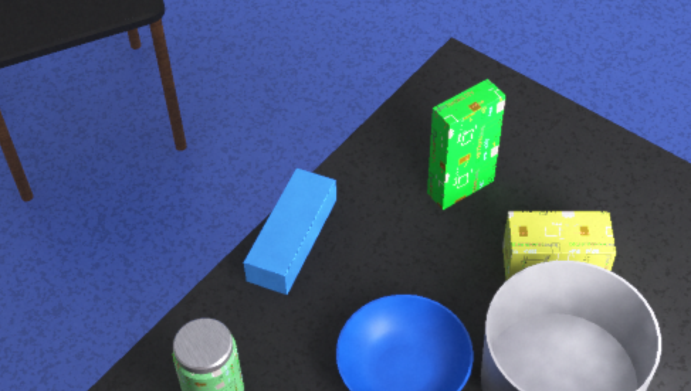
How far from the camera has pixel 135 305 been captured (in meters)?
2.497

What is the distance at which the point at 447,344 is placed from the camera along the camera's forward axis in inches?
54.94

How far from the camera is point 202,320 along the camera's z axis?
4.238 feet

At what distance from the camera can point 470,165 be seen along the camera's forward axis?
4.922ft

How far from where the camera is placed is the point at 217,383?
1.283 meters

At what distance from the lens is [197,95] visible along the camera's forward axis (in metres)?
2.874

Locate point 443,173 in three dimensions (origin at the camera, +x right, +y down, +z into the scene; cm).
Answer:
(12.9, -2.9, 148.4)

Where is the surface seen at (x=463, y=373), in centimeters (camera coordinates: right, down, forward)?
(14.1, 21.4, 135.3)

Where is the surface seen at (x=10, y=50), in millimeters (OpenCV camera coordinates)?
(-688, -299, 2336)

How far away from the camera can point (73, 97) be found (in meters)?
2.878

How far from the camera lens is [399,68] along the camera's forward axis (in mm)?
2919

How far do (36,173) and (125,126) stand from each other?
0.245 meters

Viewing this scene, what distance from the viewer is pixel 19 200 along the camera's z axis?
2679 mm
